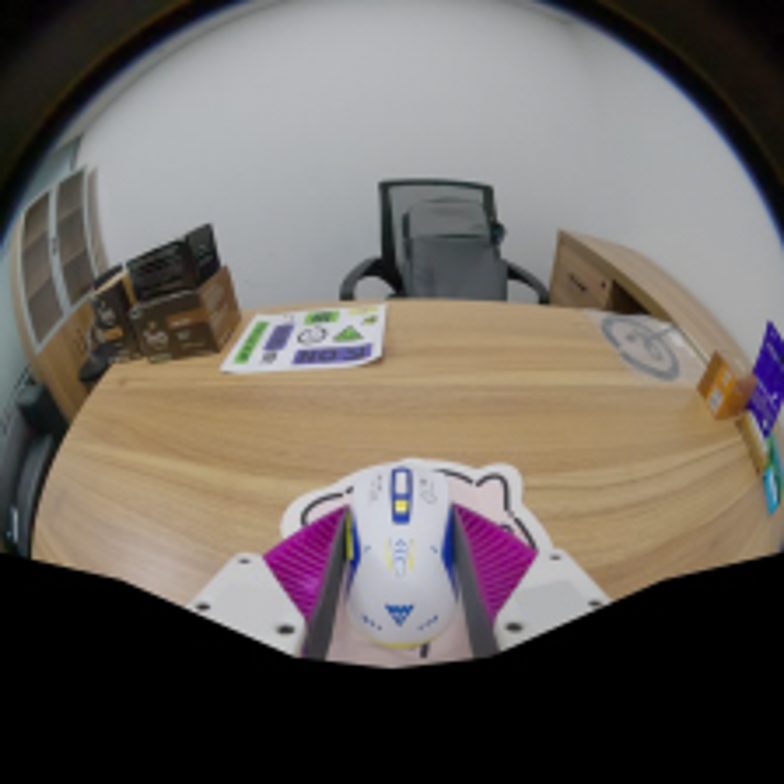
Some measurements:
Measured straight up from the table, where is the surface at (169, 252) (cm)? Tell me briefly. It's 15.6 centimeters up.
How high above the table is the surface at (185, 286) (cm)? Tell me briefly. It's 10.5 centimeters up.
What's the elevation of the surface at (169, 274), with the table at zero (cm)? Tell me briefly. Its height is 12.8 centimeters.
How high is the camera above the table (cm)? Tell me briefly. The camera is at 20.0 centimeters.
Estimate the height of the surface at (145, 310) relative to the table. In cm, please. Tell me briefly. Its height is 9.1 centimeters.
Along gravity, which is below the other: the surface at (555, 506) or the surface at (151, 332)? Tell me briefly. The surface at (555, 506) is lower.
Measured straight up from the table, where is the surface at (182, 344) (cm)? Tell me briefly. It's 2.5 centimeters up.
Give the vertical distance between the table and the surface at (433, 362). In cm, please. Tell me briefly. It's 0.0 centimeters up.
